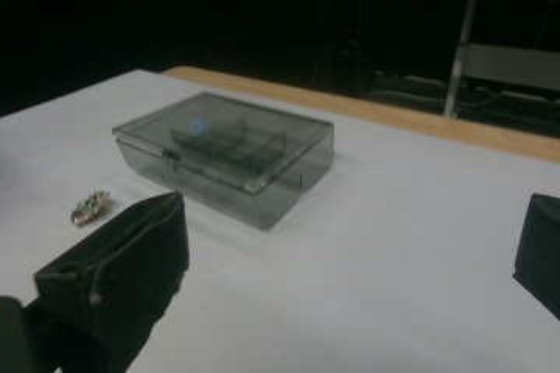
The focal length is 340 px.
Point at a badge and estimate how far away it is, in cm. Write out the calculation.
Position in the image: (89, 207)
Edge pixels: (72, 220), (109, 194)
Apparent size = sqrt((109 - 72)**2 + (220 - 194)**2) = 45 px
Physical size ~ 3.8 cm
Depth = focal length * physical size / apparent size = 340 * 3.8 / 45 = 28.7 cm
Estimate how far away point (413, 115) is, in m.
0.49
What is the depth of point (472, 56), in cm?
153.8
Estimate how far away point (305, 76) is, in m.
1.64
